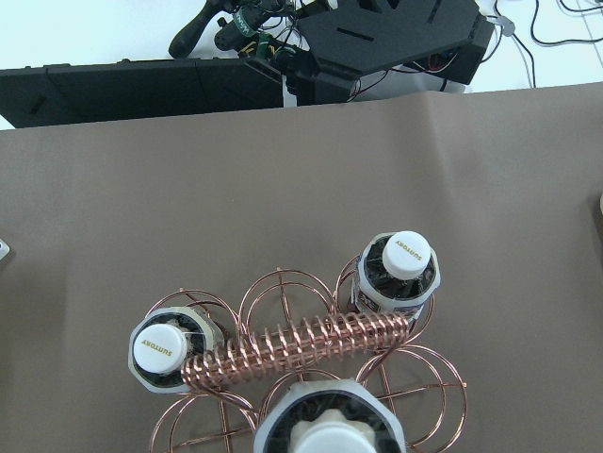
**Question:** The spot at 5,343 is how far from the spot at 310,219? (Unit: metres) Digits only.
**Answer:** 0.365

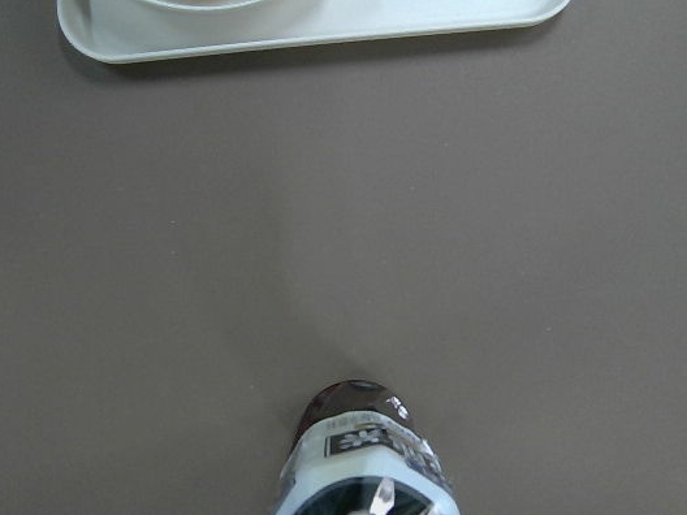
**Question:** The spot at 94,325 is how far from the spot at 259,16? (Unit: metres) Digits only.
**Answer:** 0.207

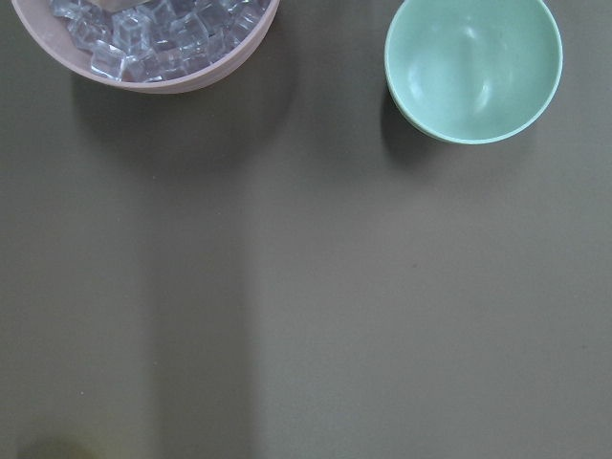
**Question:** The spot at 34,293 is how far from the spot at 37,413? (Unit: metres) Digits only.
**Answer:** 0.108

